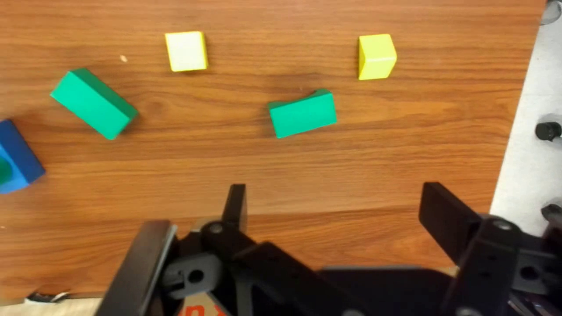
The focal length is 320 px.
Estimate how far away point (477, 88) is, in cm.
32.7
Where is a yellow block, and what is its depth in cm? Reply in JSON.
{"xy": [377, 53], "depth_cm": 29.1}
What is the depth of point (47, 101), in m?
0.30
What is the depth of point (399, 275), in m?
0.09
